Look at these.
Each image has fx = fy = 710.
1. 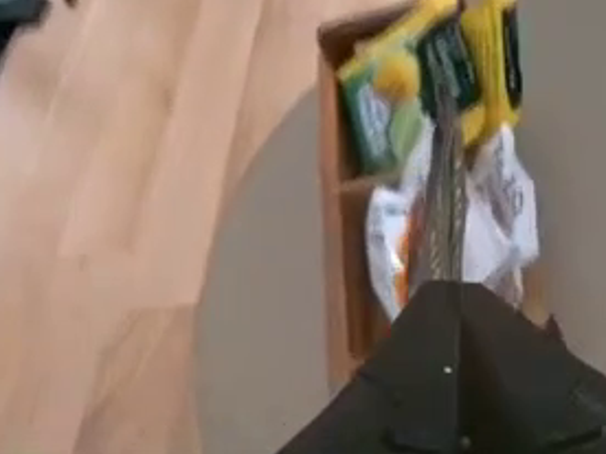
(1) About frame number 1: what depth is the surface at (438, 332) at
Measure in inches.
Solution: Roughly 3.3 in
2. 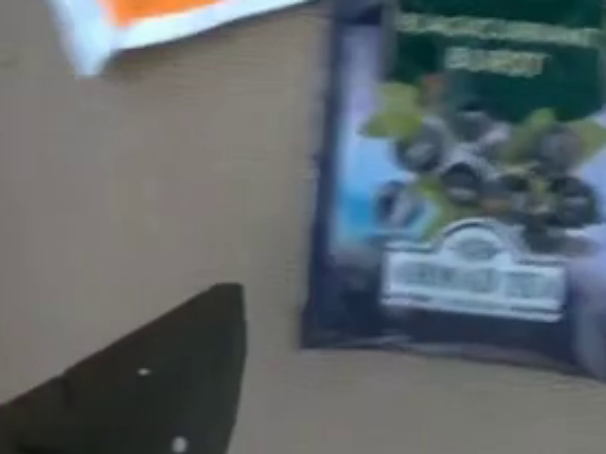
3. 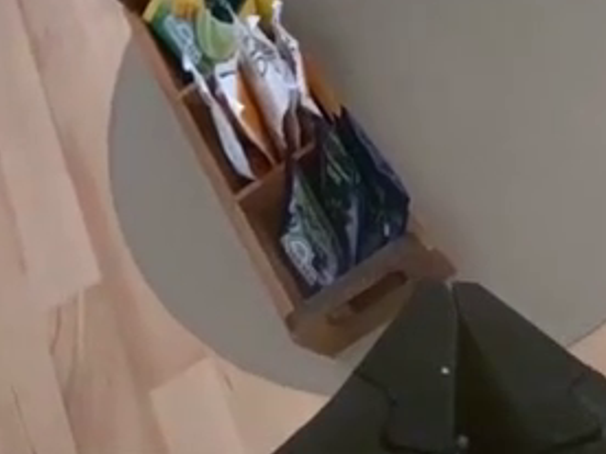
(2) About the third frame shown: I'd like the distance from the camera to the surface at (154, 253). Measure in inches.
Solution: Roughly 17.1 in
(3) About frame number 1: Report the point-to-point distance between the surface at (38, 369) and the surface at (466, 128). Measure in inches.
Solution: Roughly 9.4 in
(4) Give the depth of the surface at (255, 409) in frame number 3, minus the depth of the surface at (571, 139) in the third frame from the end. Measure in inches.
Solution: 2.3 in
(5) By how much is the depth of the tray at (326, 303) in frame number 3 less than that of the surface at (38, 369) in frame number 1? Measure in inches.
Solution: 2.0 in
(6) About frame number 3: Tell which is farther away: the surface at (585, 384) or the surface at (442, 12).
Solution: The surface at (442, 12)
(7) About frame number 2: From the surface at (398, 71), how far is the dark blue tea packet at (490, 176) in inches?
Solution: Roughly 1.0 in
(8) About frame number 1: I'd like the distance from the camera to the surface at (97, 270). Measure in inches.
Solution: Roughly 15.1 in
